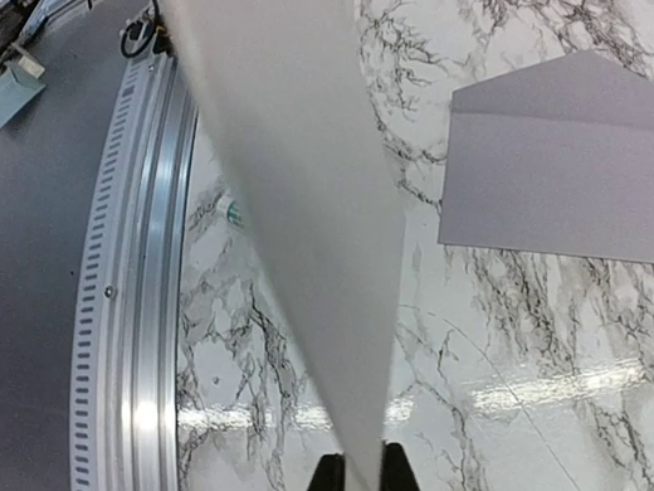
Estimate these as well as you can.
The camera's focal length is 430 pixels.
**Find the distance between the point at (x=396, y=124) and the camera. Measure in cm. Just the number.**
33.4

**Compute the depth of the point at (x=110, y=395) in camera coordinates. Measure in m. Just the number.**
0.323

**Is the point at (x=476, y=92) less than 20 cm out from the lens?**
no

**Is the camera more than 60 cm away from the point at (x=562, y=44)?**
no

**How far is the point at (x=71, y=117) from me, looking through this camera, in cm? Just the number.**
49.6

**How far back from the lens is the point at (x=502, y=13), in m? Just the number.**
0.348

